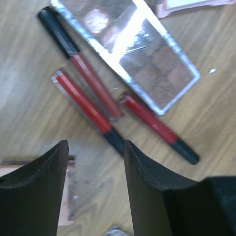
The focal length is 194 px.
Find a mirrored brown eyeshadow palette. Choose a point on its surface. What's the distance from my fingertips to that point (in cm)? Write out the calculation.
Where the fingertips would meet: at (95, 144), depth ≈ 14.9 cm
Mirrored brown eyeshadow palette: at (141, 54), depth ≈ 15.9 cm
Forward = object depth − fingertip depth = 15.9 − 14.9 = 1.0 cm
Right of the fingertips ≈ 3.8 cm
Down from the fingertips ≈ -7.3 cm
Straight-line distance = √(forward² + right² + down²) = √(1.0² + 3.8² + (-7.3)²) = 8.3 cm
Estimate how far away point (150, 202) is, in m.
0.067
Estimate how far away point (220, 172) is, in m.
0.217
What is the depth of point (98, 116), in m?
0.166
